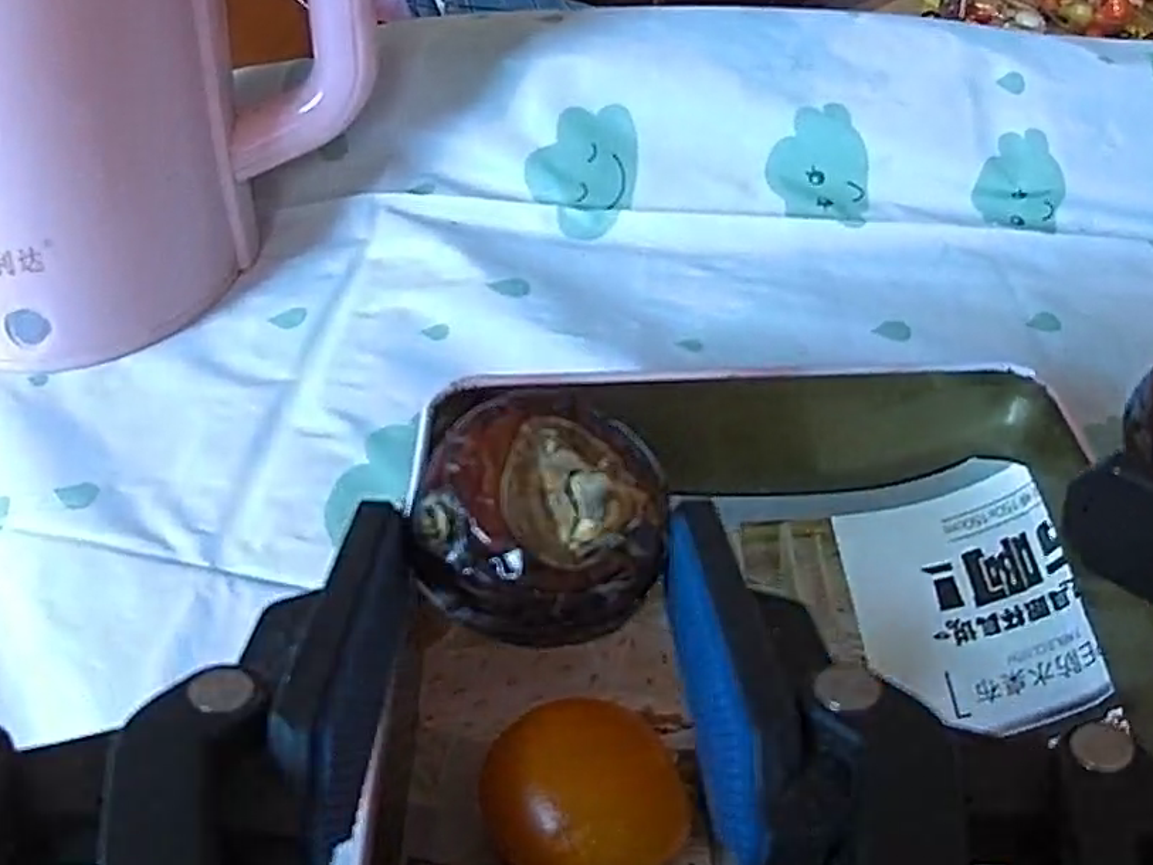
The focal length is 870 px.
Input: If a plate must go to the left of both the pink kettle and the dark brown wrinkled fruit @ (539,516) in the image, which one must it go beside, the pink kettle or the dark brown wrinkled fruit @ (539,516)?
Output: the pink kettle
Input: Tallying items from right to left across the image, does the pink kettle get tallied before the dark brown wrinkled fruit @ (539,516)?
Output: no
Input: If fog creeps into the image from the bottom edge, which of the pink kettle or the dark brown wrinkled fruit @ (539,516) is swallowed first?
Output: the dark brown wrinkled fruit
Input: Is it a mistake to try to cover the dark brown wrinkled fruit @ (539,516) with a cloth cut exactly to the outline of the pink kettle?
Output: no
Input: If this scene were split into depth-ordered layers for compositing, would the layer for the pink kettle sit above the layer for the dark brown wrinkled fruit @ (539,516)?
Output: no
